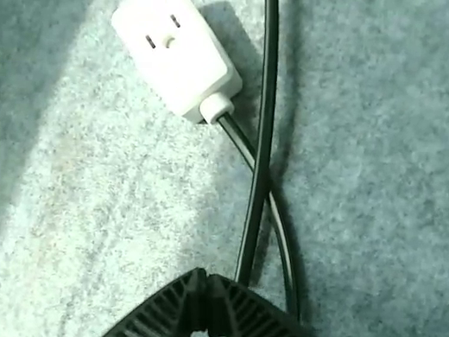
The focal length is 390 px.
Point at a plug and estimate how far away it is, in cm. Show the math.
Pixel: (175, 49)
Edge pixels: (143, 78), (214, 33)
Span in pixels = sqrt((214 - 143)^2 + (78 - 33)^2) = 84 px
Actual span: about 3.2 cm
Distance = focal length * actual span / span in pixels = 390 * 3.2 / 84 = 14.9 cm
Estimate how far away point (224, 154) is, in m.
0.159
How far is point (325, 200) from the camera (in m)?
0.140
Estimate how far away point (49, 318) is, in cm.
17.6
